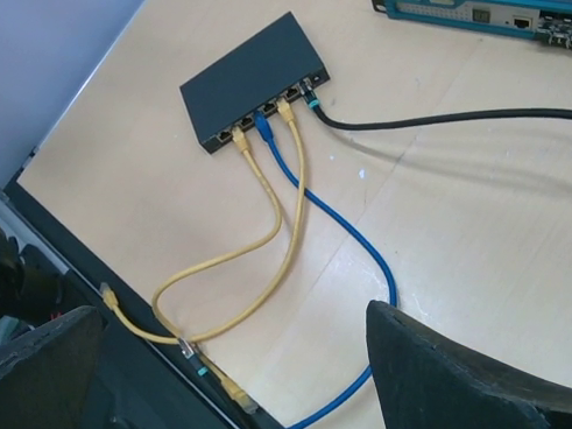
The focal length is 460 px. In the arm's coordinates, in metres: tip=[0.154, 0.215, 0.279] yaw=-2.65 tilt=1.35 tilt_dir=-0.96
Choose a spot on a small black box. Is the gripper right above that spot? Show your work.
Small black box: pixel (244, 83)
Where the gripper would land: (390, 406)
Error right in the picture ≈ -0.104 m
Error up in the picture ≈ 0.347 m
Picture right, in the arm's axes = (cos(yaw), sin(yaw)) = (cos(-2.65), sin(-2.65)) = (-0.882, -0.472)
Picture up, in the arm's axes = (-sin(yaw), cos(yaw)) = (0.472, -0.882)
Move = error right · picture right + error up · picture up = -0.104 · (-0.882, -0.472) + 0.347 · (0.472, -0.882) = (0.256, -0.257) m
Goal = tip + move = (0.154, 0.215) + (0.256, -0.257) = (0.410, -0.042) m
Length of the move = √(0.256² + (-0.257)²) = 0.363 m
Lined up (within 0.02 m)? 0.363 ≥ 0.02, so no
